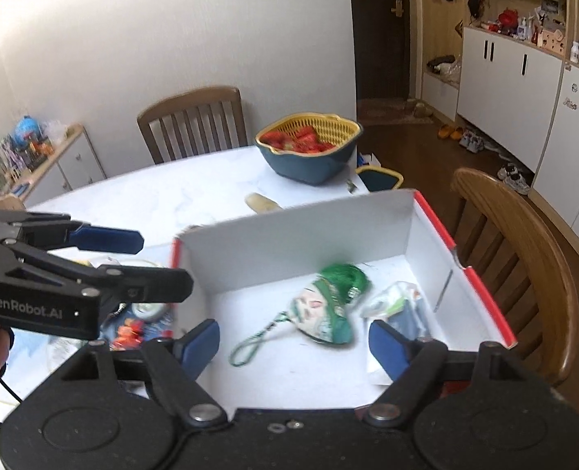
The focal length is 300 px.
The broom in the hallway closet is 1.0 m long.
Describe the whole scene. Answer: A black gripper reaches over a white table holding an open box with a white inside and red edges, with a green and floral cloth item and a clear plastic bag in it. A yellow and blue-grey basket with red items sits behind the box, and wooden chairs stand around the table. In the background are white cabinets, a doorway and shoes on a dark floor.
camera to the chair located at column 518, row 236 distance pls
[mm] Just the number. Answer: 414
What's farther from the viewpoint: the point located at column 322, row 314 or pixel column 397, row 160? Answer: pixel column 397, row 160
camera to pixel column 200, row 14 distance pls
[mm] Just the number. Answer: 966
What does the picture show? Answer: A robot or hand-held gripper's view of an open box on a dining table in a home.
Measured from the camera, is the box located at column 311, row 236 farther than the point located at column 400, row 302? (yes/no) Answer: Yes.
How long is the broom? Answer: The broom is 1.0 m long.
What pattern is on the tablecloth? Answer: Pale purple floral print
